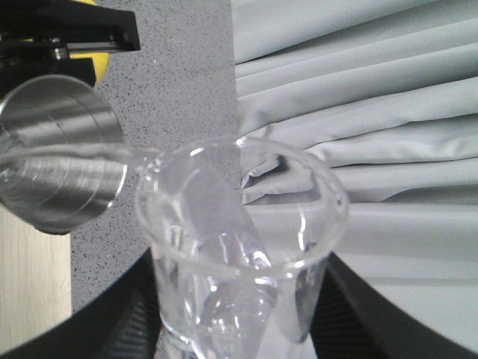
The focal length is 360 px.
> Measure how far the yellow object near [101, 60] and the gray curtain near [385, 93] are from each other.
377 millimeters.
